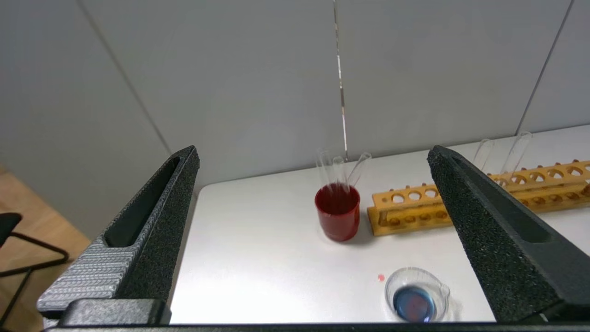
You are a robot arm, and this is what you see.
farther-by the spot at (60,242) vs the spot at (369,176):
1216 mm
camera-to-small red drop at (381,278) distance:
511 mm
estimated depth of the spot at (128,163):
722 mm
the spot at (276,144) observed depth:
701 mm
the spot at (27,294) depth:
1650 mm
